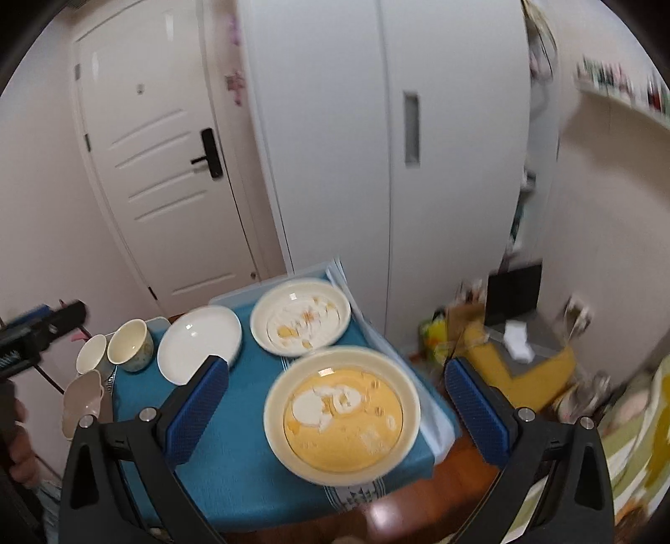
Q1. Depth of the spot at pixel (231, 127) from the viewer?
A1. 101.5 centimetres

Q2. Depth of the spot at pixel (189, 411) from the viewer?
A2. 7.1 centimetres

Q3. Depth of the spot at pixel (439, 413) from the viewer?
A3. 27.5 centimetres

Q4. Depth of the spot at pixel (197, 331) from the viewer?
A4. 43.3 centimetres

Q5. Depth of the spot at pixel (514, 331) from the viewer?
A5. 71.6 centimetres

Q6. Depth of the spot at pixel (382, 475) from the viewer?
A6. 22.7 centimetres

